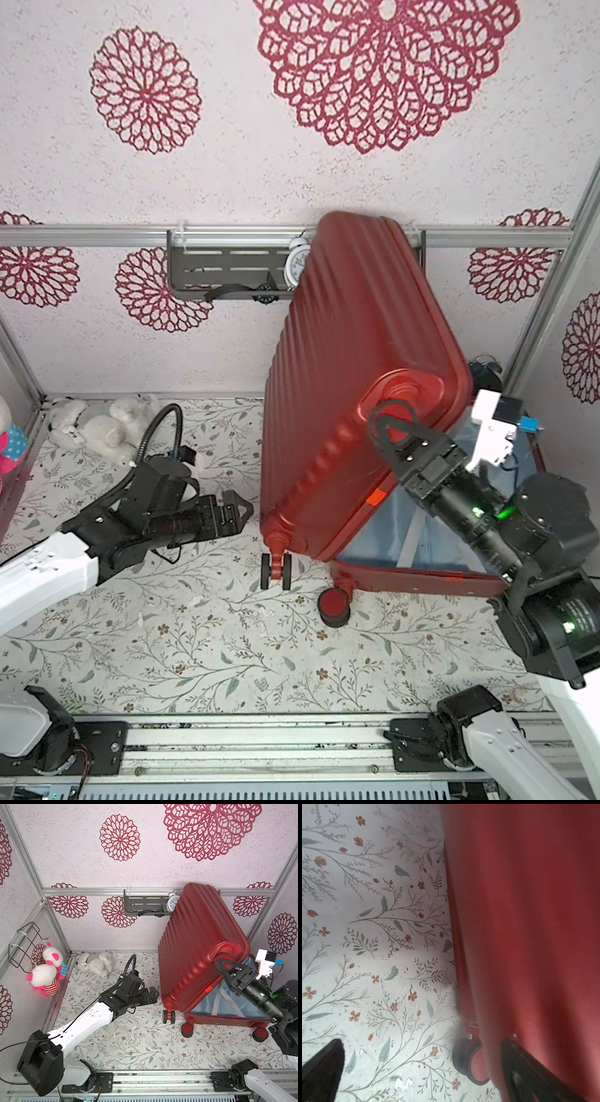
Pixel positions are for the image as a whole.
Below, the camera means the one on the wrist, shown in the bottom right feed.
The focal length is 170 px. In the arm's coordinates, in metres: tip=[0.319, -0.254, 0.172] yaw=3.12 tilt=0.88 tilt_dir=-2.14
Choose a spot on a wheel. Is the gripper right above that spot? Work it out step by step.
Wheel: pixel (471, 1060)
Going straight down, the gripper lands at: (362, 1018)
Gap right in the picture: about 0.180 m
Gap up in the picture: about -0.073 m
Picture right, in the arm's axes = (cos(yaw), sin(yaw)) = (cos(3.12), sin(3.12)) = (-1.000, 0.022)
Picture up, in the arm's axes = (-sin(yaw), cos(yaw)) = (-0.022, -1.000)
Move = gap right * picture right + gap up * picture up = 0.180 * (-1.000, 0.022) + (-0.073) * (-0.022, -1.000) = (-0.178, 0.077) m
Target = tip + move = (0.319, -0.254) + (-0.178, 0.077) = (0.141, -0.177) m
Length of the move = sqrt((-0.178)^2 + 0.077^2) = 0.194 m
Lined up (within 0.02 m)? 0.194 >= 0.02, so no
